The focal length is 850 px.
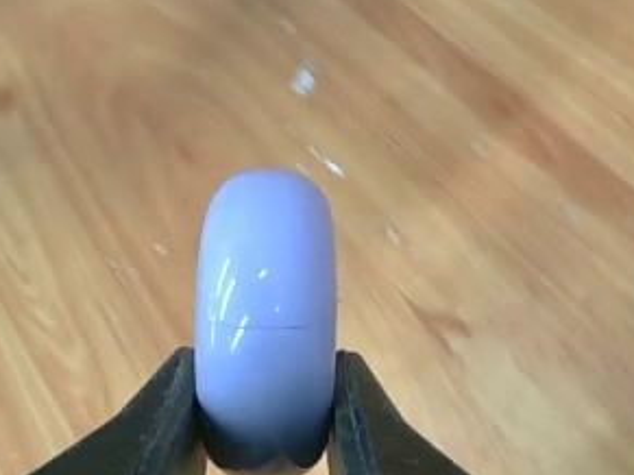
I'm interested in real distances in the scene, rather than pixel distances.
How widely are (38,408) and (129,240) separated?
0.253 feet

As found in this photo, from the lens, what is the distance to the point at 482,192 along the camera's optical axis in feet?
0.906

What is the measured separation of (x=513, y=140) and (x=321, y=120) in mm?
75

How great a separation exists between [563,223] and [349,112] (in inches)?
3.64

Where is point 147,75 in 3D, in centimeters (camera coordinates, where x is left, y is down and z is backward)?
(7.4, -7.1, -37.3)

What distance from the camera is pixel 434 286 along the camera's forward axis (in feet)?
0.895

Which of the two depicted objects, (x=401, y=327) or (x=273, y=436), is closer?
(x=273, y=436)

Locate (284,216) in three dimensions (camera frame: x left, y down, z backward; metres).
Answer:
(0.005, -0.003, -0.121)

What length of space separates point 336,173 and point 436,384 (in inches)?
3.43

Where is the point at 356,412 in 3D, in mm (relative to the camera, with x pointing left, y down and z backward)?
(-5, 23, -113)

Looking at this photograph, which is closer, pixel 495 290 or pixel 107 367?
pixel 495 290

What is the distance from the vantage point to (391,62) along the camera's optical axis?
31.2cm

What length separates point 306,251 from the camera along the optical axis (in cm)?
11.9

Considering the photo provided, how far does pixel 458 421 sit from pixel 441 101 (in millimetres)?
110

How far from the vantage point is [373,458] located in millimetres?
96

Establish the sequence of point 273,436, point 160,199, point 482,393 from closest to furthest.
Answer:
point 273,436 < point 482,393 < point 160,199

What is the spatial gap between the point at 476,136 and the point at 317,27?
0.287 ft

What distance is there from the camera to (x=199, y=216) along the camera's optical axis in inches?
13.04

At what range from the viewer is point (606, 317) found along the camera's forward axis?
0.799 feet

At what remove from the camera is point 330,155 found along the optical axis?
0.311 metres

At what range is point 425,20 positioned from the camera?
310 millimetres

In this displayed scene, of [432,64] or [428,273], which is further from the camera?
[432,64]

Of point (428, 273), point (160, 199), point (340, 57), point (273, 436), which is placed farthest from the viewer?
point (160, 199)
